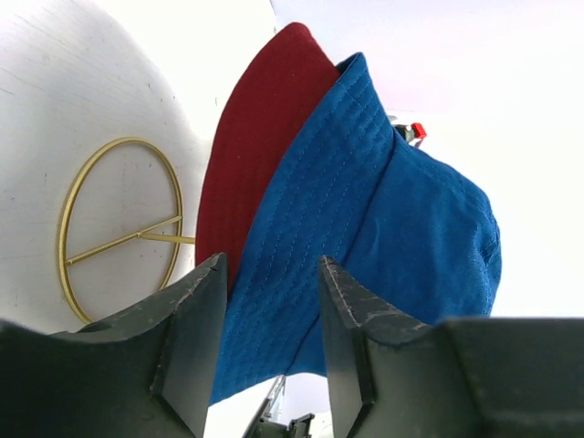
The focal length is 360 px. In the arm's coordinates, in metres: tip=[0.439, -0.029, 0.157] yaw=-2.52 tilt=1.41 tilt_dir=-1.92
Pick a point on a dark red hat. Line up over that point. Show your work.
Dark red hat: at (290, 75)
Where the gripper would land: (3, 240)
Offset right in the image ≈ 0.063 m
Offset up in the image ≈ 0.079 m
Image right, in the arm's axes = (cos(yaw), sin(yaw)) = (cos(-2.52), sin(-2.52)) = (-0.813, -0.582)
Image up, in the arm's axes = (-sin(yaw), cos(yaw)) = (0.582, -0.813)
Move = offset right · image right + offset up · image up = 0.063 · (-0.813, -0.582) + 0.079 · (0.582, -0.813) = (-0.005, -0.101) m
New position = tip + move = (0.439, -0.029) + (-0.005, -0.101) = (0.434, -0.130) m
Distance to move = √((-0.005)² + (-0.101)²) = 0.101 m
Lined up to begin with (within 0.02 m)? 0.101 ≥ 0.02, so no
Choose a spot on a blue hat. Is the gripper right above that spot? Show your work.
Blue hat: at (356, 196)
Where the gripper would land: (3, 240)
Offset right in the image ≈ 0.051 m
Offset up in the image ≈ 0.019 m
Image right, in the arm's axes = (cos(yaw), sin(yaw)) = (cos(-2.52), sin(-2.52)) = (-0.813, -0.582)
Image up, in the arm's axes = (-sin(yaw), cos(yaw)) = (0.582, -0.813)
Move = offset right · image right + offset up · image up = 0.051 · (-0.813, -0.582) + 0.019 · (0.582, -0.813) = (-0.030, -0.045) m
New position = tip + move = (0.439, -0.029) + (-0.030, -0.045) = (0.409, -0.074) m
Distance to move = √((-0.030)² + (-0.045)²) = 0.054 m
Lined up (within 0.02 m)? 0.054 ≥ 0.02, so no
